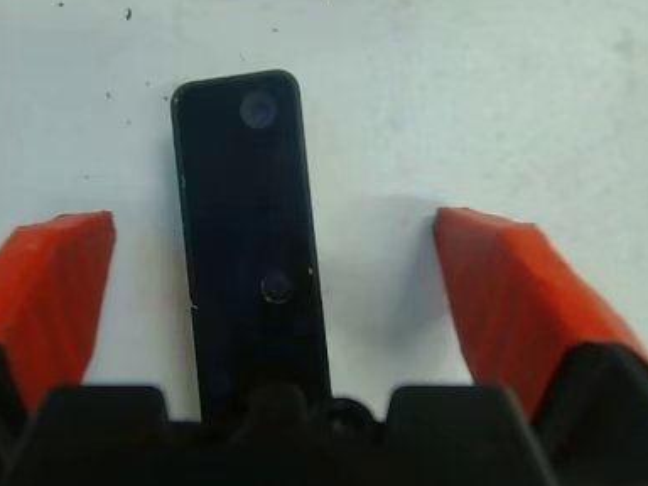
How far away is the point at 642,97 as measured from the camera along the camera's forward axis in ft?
0.397

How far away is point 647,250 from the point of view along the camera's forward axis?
4.73 inches

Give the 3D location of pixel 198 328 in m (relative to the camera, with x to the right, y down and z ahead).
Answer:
(-0.028, 0.019, 0.110)

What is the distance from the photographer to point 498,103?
0.121 m

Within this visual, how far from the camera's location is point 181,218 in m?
0.111

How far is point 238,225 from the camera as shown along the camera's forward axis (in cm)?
11.0

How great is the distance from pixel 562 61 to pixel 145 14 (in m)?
0.097

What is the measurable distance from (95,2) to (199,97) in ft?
0.132

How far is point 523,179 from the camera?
120 millimetres

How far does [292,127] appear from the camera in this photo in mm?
111

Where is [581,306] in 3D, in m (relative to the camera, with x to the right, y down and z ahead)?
(0.039, 0.010, 0.081)

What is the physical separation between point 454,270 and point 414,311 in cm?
1.5

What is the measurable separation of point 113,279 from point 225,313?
32 mm

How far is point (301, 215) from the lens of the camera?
111 millimetres

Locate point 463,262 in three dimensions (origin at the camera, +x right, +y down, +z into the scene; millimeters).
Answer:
(28, 4, 108)

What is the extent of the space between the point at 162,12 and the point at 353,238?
0.071 m

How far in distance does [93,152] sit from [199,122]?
3.1 cm

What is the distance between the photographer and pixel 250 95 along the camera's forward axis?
0.111 metres
